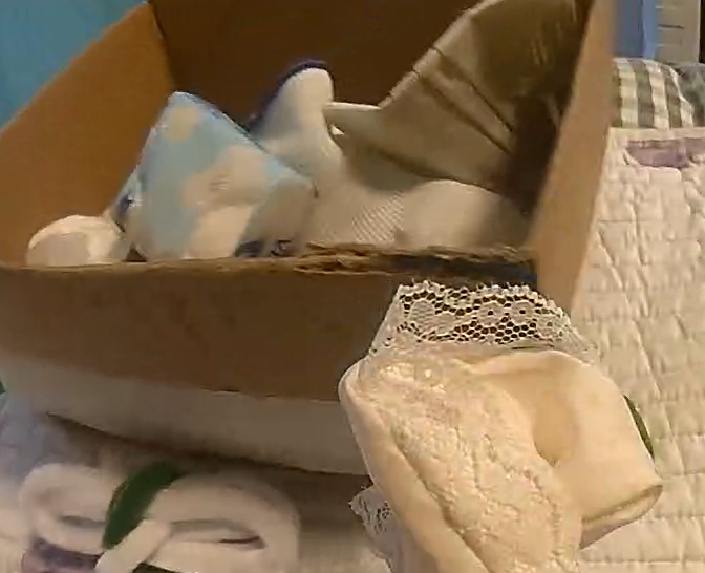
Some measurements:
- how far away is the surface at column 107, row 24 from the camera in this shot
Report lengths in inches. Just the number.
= 54.5
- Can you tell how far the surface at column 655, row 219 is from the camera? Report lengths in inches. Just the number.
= 10.4
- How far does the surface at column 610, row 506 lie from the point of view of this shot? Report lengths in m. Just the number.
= 0.094
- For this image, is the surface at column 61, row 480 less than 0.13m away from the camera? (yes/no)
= No
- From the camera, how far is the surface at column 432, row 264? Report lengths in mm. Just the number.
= 121
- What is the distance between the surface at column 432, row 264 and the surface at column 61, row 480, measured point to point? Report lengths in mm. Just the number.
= 164
